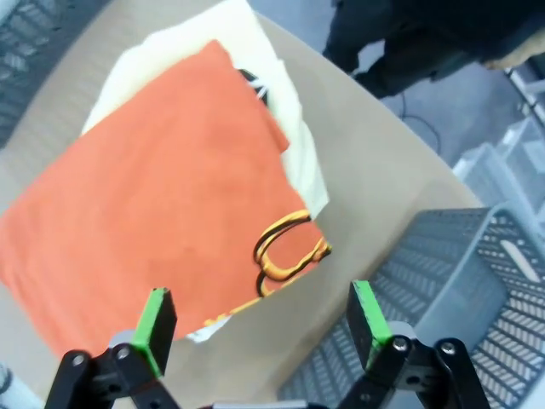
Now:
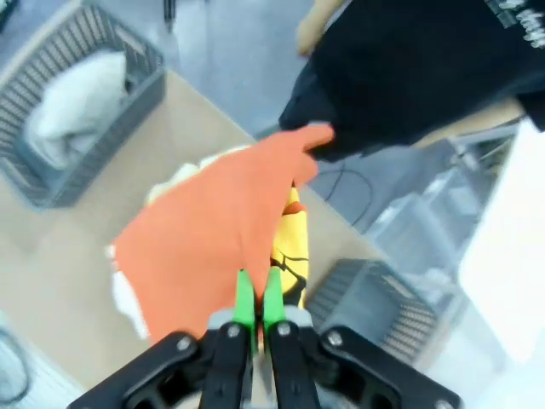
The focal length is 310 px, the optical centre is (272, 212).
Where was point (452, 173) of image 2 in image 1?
[526, 124]
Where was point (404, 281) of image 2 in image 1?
[537, 252]
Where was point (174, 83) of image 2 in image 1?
out of view
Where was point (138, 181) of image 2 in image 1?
[82, 96]
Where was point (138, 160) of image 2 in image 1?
[84, 67]
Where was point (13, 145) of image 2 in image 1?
out of view
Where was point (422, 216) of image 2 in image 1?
[498, 173]
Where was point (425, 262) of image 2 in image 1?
hidden
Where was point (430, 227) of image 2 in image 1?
[506, 185]
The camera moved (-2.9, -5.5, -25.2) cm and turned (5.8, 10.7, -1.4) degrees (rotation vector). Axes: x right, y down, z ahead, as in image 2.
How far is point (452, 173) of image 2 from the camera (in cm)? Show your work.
Same point in image 1: (526, 124)
Lens distortion: too large to triangulate
Depth by eye ~ 164.5 cm
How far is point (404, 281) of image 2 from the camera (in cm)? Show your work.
Same point in image 1: (537, 252)
Lens distortion: too large to triangulate
Depth by eye ~ 49.6 cm
